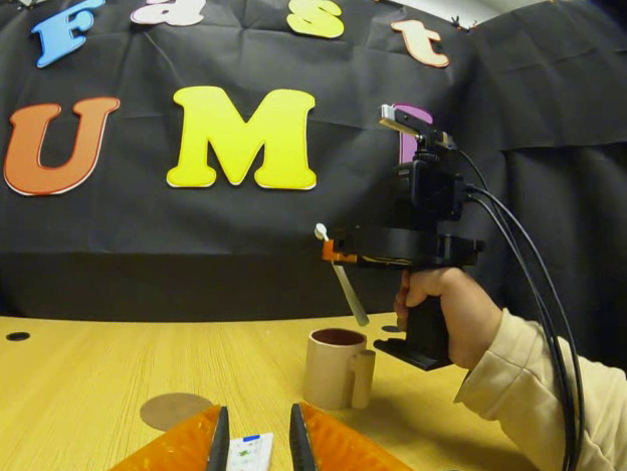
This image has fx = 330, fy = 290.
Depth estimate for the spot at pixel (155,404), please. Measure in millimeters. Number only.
293
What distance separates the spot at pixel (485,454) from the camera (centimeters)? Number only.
22.8
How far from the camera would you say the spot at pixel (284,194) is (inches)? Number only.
29.1
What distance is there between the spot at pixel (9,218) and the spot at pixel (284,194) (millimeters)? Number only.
656
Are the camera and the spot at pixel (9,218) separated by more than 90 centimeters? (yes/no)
No
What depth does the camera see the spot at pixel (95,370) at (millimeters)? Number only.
342
